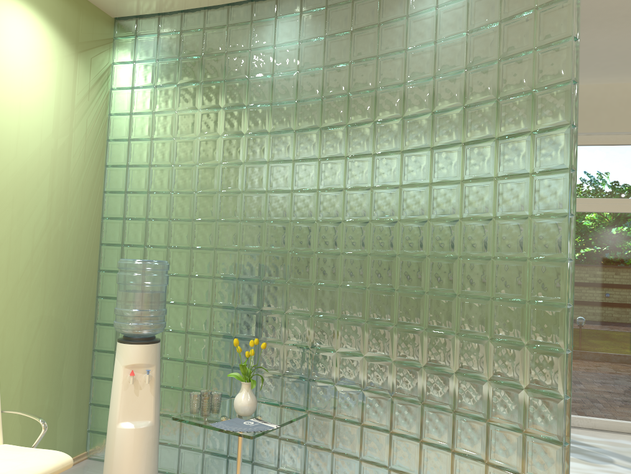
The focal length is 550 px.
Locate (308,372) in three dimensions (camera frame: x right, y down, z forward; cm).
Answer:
(-4, 85, 347)

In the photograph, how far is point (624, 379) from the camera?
18.2ft

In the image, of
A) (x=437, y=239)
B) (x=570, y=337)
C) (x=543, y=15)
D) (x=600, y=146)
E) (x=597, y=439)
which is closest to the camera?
(x=570, y=337)

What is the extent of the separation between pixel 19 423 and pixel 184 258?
147cm

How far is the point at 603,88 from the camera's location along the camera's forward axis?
5.64m

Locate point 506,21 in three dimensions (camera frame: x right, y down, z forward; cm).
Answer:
(96, -108, 276)

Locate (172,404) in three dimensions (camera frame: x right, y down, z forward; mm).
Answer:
(-1013, 1188, 3915)

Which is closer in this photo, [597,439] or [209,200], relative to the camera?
[209,200]

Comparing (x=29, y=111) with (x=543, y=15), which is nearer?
(x=543, y=15)

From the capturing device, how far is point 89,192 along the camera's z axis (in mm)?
4070

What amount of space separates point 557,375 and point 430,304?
0.75 m

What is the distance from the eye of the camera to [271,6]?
3.80 meters

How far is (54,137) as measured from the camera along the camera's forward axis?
3.71 m

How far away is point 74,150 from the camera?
390 centimetres

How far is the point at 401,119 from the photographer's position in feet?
10.5

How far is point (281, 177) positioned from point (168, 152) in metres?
0.96

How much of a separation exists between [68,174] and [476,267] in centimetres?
281

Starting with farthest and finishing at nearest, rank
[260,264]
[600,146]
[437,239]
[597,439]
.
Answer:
[600,146]
[597,439]
[260,264]
[437,239]

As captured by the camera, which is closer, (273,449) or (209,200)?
(273,449)

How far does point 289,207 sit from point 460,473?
6.09 ft

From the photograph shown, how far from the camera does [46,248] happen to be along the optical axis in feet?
12.0

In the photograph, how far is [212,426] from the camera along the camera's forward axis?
9.95 ft

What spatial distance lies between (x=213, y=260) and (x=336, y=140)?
1.21 m
